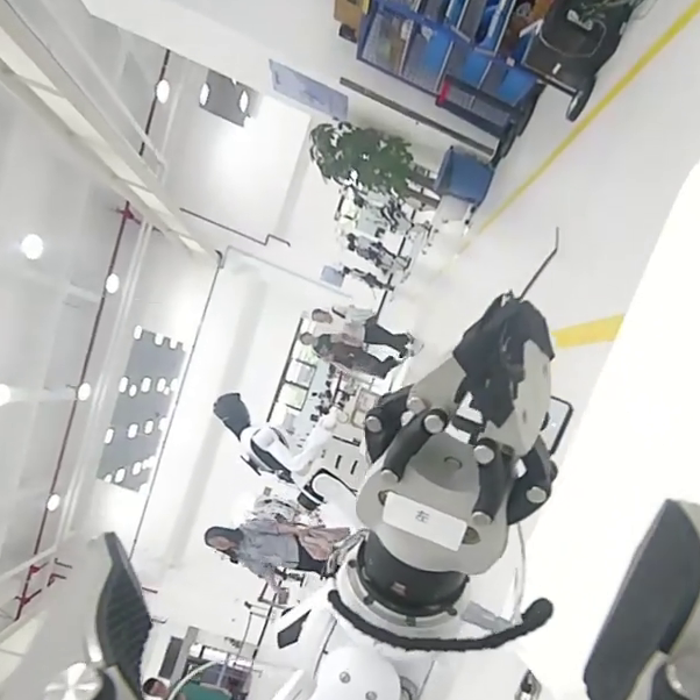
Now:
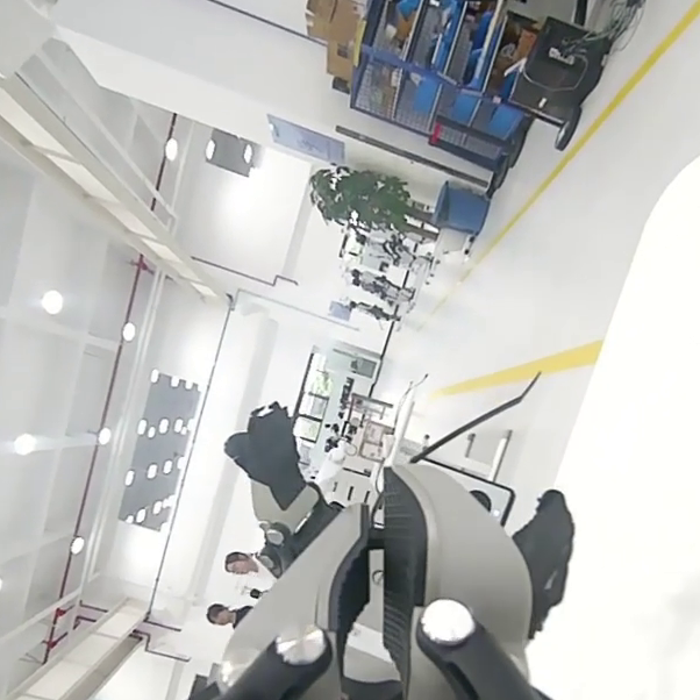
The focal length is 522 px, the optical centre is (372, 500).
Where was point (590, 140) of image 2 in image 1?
[602, 112]
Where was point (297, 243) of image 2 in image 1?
[291, 201]
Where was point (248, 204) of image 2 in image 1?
[242, 155]
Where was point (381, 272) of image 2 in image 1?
[377, 238]
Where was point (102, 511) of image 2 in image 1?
[80, 468]
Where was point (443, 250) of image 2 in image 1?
[443, 219]
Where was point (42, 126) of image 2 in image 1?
[25, 53]
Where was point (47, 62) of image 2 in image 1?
out of view
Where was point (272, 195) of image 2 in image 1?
[268, 148]
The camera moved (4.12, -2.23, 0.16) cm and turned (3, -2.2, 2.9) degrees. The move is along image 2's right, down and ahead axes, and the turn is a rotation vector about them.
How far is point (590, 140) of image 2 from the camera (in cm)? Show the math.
Match in image 1: (602, 112)
Lens distortion: small
Without the rotation = (602, 112) rotated by (-3, 2.2, -2.9) degrees = (598, 136)
Parallax in x = 598 - 590 = 8 px, too small to triangulate
Estimated depth ≈ 301.2 cm
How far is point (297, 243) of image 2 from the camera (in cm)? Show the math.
Match in image 1: (291, 201)
Lens distortion: small
Without the rotation = (291, 201) rotated by (-3, 2.2, -2.9) degrees = (300, 242)
Parallax in x = 300 - 297 = 3 px, too small to triangulate
Estimated depth ≈ 697.6 cm
